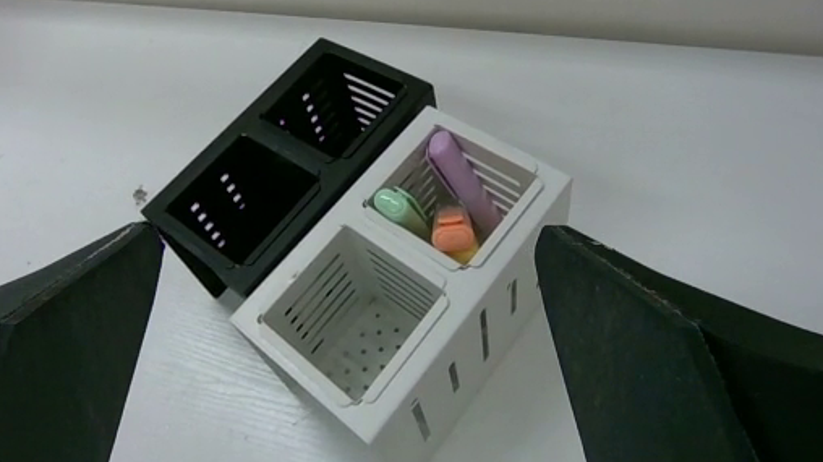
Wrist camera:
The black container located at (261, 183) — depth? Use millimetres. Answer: 477 mm
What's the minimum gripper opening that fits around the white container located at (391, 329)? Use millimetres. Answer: 181 mm
